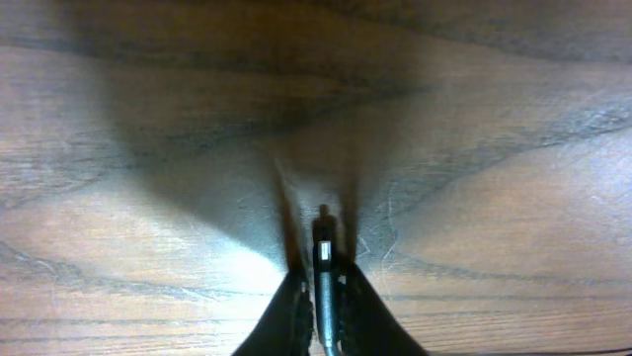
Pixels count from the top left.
Q1. For this image, determine the depth of the spot at pixel (606, 121).
A1. 72 millimeters

Q2. How far from the camera would you say the spot at pixel (423, 120) is?
A2. 67 millimeters

Q3. The spot at pixel (283, 324) — depth?
A3. 68 millimeters

Q4. Tell me the distance from the camera to the spot at pixel (26, 109).
A4. 56 millimeters

Q5. How far is the spot at pixel (310, 219) from where the picture was taken?
A5. 83 millimeters

